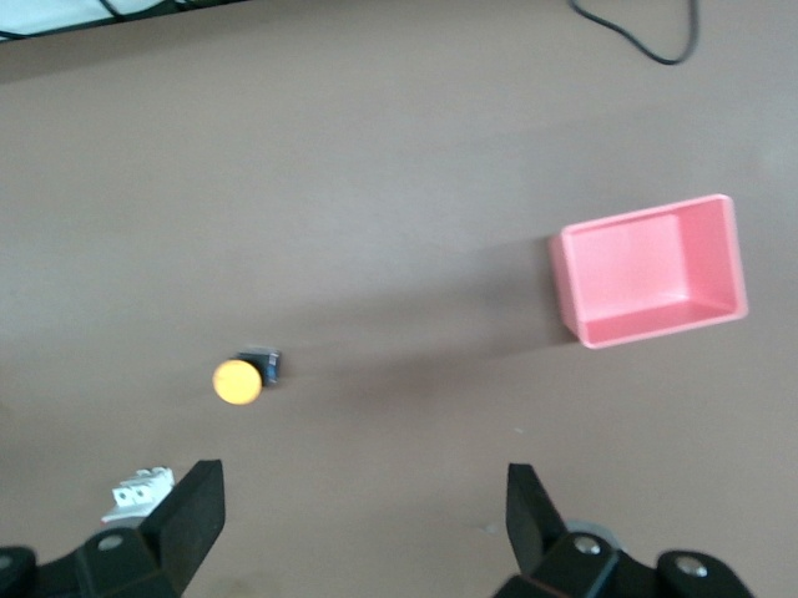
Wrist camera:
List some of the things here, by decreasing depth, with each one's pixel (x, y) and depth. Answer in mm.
pink plastic box: [629, 277], 485 mm
white plastic connector: [137, 496], 478 mm
yellow push button: [235, 381], 417 mm

